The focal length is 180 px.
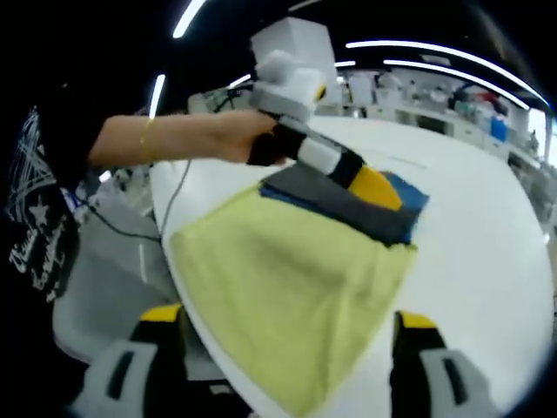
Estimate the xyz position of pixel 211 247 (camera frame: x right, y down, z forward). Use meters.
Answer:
(-0.121, 0.039, 0.283)

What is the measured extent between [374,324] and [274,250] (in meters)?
0.162

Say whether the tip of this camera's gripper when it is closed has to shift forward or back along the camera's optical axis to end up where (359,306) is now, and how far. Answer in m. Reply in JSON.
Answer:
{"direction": "forward", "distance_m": 0.037}

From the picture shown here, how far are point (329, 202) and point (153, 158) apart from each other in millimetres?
282

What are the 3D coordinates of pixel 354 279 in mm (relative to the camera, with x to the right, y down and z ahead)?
(79, 63, 193)

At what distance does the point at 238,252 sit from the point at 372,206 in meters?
0.225

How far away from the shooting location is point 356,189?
0.141 meters

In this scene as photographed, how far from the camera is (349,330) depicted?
0.149 metres

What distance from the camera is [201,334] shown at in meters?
0.170

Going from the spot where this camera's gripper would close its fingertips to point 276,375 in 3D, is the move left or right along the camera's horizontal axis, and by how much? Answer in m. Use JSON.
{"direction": "left", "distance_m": 0.020}

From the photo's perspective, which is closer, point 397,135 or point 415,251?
point 415,251

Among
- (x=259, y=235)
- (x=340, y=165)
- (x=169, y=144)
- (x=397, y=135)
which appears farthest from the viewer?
(x=397, y=135)

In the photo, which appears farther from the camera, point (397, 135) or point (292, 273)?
point (397, 135)

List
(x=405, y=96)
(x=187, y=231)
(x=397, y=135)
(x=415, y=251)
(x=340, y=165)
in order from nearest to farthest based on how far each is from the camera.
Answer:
(x=340, y=165) < (x=415, y=251) < (x=187, y=231) < (x=397, y=135) < (x=405, y=96)

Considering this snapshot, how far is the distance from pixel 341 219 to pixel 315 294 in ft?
0.435

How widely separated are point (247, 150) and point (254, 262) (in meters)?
0.145

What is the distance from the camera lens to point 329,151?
0.136m

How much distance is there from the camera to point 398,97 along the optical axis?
161.7 cm

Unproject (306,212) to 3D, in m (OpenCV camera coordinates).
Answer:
(0.036, -0.021, 0.307)

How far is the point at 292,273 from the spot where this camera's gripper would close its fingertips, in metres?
0.092

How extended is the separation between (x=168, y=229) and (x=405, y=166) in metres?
0.602

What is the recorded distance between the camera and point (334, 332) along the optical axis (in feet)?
0.497

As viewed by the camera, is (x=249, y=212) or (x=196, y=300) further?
(x=249, y=212)

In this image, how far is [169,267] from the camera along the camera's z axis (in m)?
0.270

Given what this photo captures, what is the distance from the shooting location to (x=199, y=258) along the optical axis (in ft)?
0.884

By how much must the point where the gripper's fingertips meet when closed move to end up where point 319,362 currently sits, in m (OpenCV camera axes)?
(0.020, 0.071, 0.003)

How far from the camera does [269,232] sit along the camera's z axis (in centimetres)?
28.4
